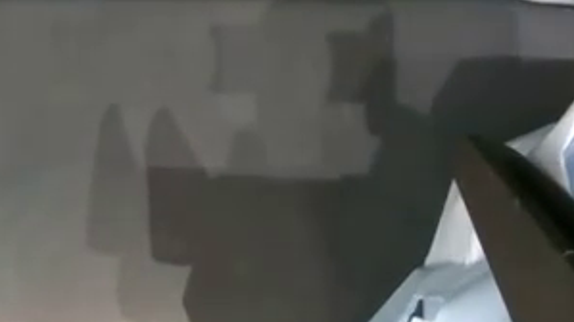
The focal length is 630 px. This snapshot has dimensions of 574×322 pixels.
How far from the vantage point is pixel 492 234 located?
120 millimetres

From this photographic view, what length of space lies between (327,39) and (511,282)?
143mm

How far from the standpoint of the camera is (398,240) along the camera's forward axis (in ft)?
0.723

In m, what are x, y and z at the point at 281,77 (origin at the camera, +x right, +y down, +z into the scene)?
(-0.003, -0.030, 0.236)

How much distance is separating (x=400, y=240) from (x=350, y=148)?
0.036 meters

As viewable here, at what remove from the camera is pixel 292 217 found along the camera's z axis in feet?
0.732

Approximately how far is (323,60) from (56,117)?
10.3 cm

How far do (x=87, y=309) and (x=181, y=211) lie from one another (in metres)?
0.049

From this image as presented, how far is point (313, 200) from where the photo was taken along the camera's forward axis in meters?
0.224

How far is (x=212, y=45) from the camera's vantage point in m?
0.239

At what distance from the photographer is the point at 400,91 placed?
23.3 cm

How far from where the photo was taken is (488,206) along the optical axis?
12.0cm

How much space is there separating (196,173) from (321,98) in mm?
52

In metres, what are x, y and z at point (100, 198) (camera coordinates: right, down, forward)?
(-0.069, 0.014, 0.226)

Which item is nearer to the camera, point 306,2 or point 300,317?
point 300,317

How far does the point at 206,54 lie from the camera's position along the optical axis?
0.239 metres

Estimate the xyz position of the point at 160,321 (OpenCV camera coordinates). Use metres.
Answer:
(-0.044, 0.056, 0.214)

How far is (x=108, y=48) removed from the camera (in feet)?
0.790

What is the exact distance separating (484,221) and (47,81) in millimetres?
179
